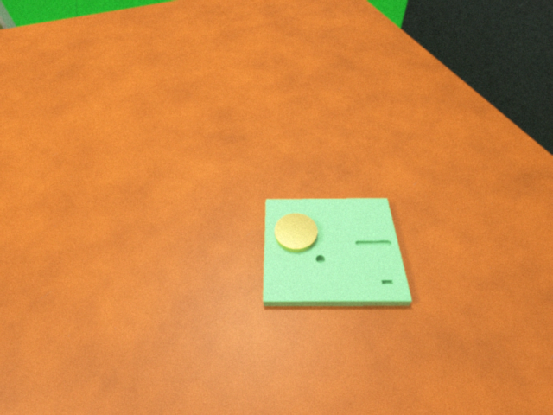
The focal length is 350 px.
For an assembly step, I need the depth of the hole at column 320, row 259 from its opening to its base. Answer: 0.7 cm
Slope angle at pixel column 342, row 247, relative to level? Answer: 0 degrees
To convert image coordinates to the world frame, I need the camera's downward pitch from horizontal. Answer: 53 degrees
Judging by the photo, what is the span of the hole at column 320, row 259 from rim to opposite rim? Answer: 0.9 cm
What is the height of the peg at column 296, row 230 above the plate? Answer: 0.7 cm
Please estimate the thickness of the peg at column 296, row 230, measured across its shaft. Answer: 4.0 cm
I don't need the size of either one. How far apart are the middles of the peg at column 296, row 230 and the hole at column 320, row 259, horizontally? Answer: 3.5 cm
